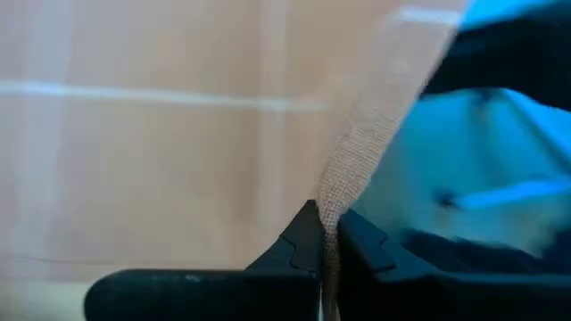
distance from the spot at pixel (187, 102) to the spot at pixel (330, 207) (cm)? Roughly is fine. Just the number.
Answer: 18
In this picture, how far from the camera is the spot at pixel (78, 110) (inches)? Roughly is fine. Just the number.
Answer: 9
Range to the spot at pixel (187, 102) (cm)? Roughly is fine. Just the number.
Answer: 23
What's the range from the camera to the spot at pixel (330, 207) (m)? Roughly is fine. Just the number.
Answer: 0.09
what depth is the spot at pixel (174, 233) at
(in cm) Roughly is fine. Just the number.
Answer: 23
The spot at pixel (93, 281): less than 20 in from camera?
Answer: Yes.
